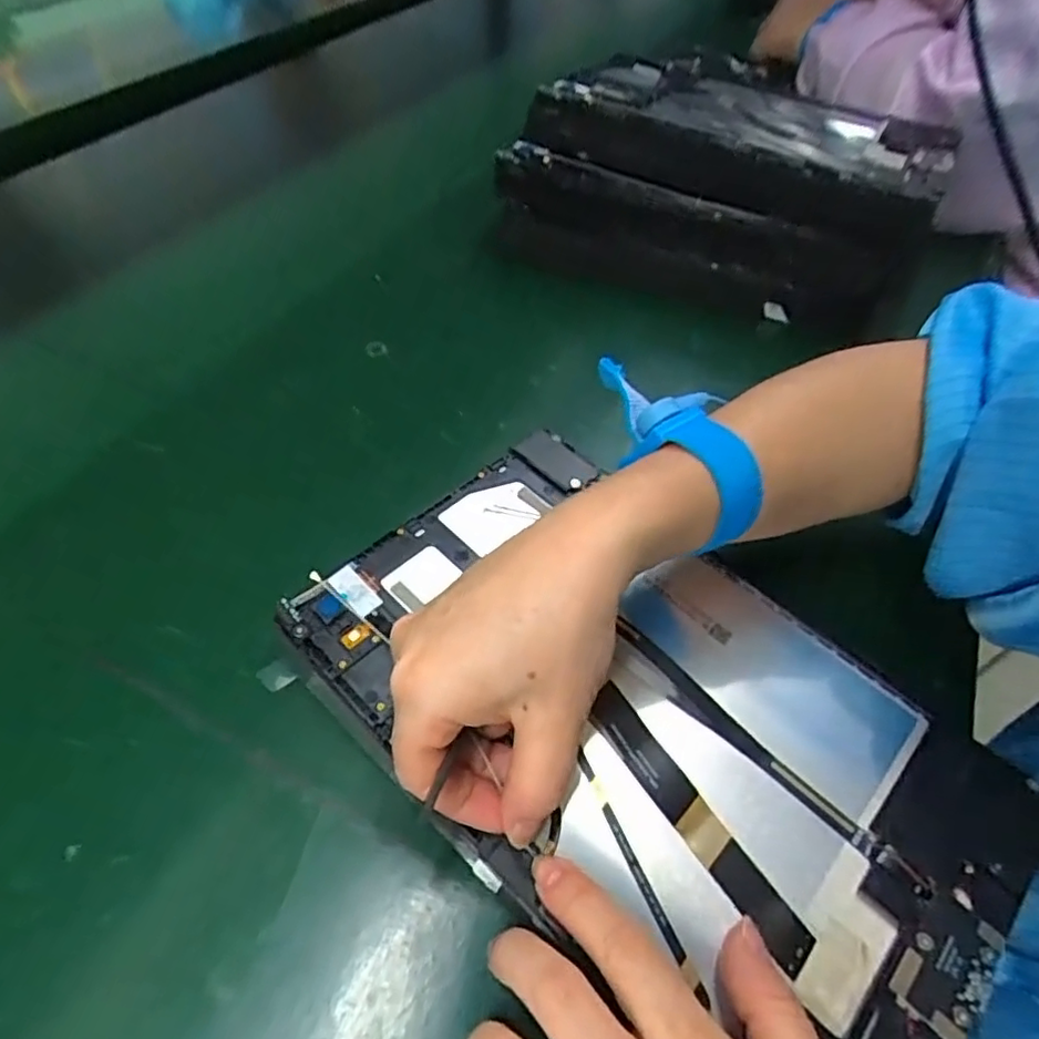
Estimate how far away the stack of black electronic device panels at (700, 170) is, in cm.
43.3
